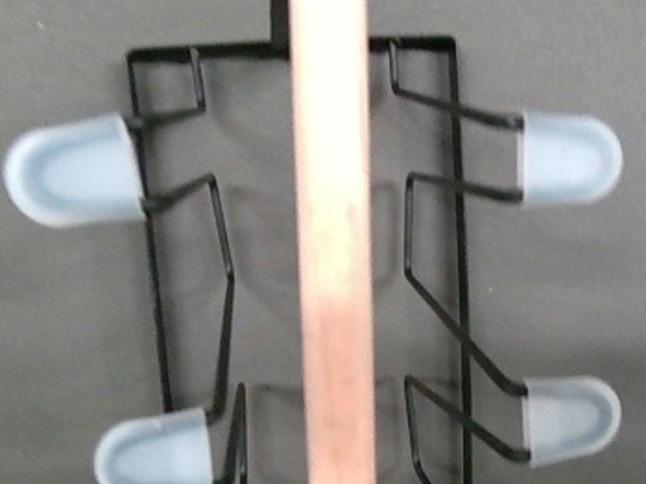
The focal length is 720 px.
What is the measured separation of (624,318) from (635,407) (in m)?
0.046

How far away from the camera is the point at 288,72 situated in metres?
0.309

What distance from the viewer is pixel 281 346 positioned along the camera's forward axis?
31.9 centimetres

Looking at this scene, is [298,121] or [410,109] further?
[410,109]

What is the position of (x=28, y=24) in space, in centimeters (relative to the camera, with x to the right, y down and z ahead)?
(-11.4, -8.4, 30.1)

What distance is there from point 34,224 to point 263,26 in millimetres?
124

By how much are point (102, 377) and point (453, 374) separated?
0.155 metres

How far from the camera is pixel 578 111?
0.320 metres

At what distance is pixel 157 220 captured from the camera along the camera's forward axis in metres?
0.311

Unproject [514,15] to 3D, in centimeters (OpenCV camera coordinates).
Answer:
(8.4, -9.8, 31.4)

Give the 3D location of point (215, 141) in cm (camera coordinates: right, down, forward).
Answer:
(-4.4, -4.1, 31.0)

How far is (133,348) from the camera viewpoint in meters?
0.315

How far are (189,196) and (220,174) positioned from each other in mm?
16

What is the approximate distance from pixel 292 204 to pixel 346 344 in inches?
7.15

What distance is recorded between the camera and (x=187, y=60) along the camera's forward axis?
306 millimetres

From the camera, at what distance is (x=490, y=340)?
12.84 inches

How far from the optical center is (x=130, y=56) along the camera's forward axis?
0.304m

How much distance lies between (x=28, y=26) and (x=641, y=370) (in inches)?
12.15

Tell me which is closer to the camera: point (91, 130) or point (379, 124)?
point (91, 130)

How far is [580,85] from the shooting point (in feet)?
1.045

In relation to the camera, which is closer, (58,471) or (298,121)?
(298,121)
